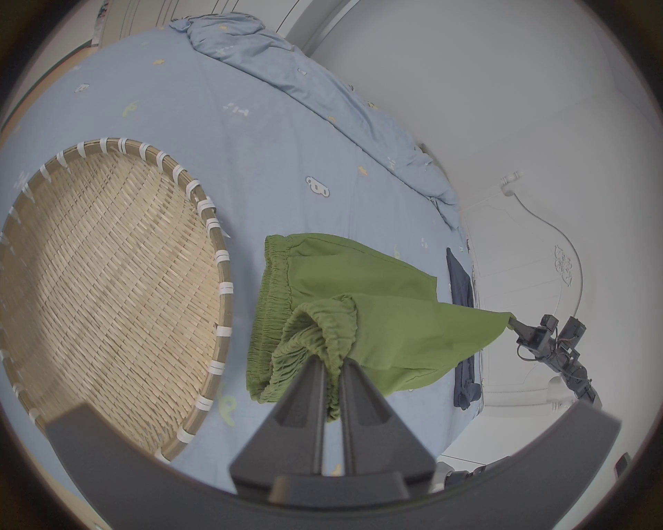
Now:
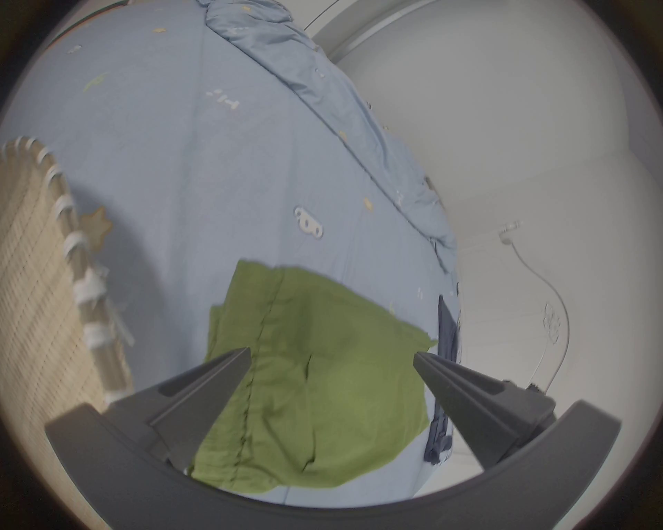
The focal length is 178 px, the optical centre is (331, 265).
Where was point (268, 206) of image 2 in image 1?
[287, 178]
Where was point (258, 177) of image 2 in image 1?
[276, 160]
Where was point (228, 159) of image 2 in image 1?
[254, 151]
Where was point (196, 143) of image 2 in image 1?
[229, 143]
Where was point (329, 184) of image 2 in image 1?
[328, 159]
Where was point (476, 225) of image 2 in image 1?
[478, 182]
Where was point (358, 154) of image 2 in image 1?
[348, 132]
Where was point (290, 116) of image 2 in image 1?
[287, 113]
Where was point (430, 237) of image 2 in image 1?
[430, 196]
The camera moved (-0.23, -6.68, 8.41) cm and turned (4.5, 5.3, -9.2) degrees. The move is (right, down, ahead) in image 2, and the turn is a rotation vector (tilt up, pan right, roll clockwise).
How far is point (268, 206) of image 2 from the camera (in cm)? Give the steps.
Match in image 1: (287, 178)
Lens distortion: too large to triangulate
Depth ≈ 19.6 cm
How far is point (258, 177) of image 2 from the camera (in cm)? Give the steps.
Match in image 1: (276, 160)
Lens distortion: too large to triangulate
Depth ≈ 19.3 cm
